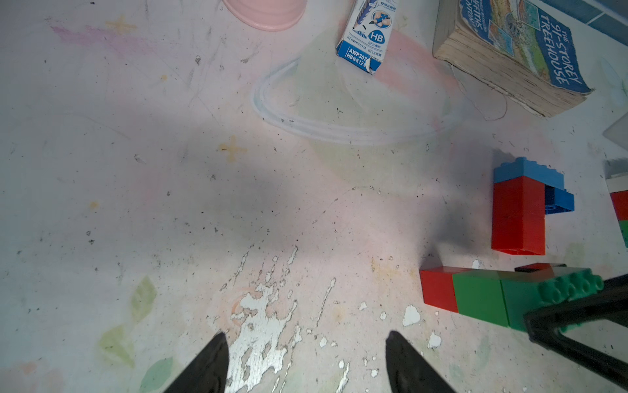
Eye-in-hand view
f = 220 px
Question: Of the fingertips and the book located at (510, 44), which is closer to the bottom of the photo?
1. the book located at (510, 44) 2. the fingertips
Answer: 2.

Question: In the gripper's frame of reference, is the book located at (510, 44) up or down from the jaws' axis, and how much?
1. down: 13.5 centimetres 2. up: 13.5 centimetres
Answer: 2.

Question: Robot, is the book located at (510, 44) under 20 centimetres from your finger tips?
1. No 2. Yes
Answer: 1.

